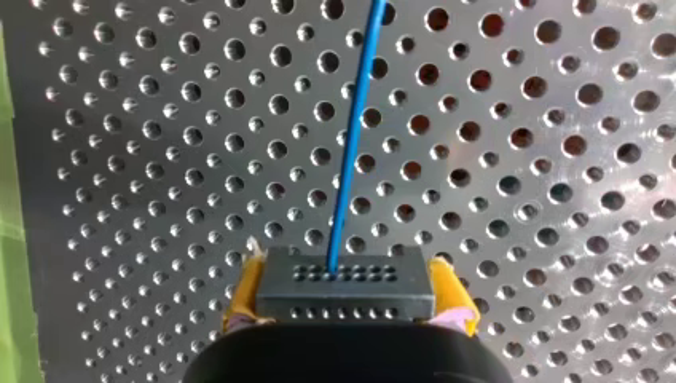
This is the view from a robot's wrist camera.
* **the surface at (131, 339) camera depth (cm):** 28
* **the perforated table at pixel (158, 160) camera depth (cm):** 23
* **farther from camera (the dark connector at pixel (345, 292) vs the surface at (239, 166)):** surface at (239, 166)
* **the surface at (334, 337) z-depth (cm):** 8
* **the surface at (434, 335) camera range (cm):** 8
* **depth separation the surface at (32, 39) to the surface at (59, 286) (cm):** 5
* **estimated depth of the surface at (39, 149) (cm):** 24
